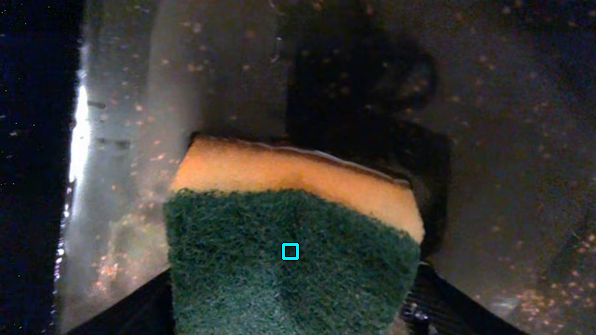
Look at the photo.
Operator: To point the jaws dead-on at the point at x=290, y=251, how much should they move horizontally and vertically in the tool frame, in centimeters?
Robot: 0.1 centimetres left, 2.4 centimetres up
